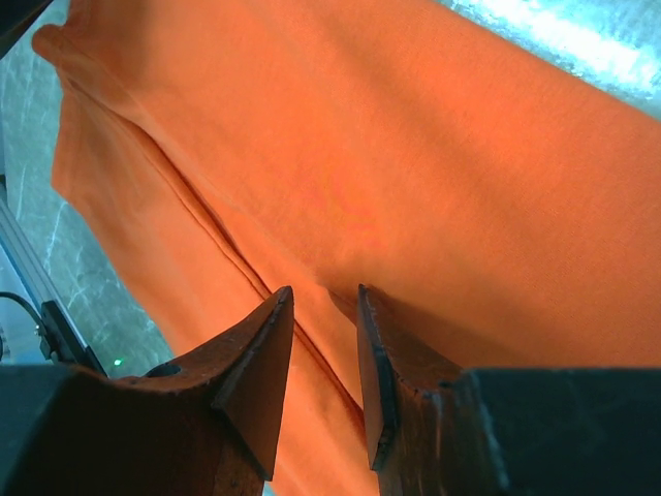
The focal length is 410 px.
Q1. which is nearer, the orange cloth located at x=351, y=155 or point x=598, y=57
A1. point x=598, y=57

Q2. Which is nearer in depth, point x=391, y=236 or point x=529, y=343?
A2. Point x=529, y=343, by the look of it.

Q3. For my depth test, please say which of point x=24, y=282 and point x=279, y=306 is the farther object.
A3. Probably point x=24, y=282.

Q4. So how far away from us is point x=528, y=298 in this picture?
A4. Around 11.2cm.

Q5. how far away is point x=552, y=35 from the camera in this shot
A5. Looks like 9.8cm.

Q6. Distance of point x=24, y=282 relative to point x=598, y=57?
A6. Straight line: 57.9cm.

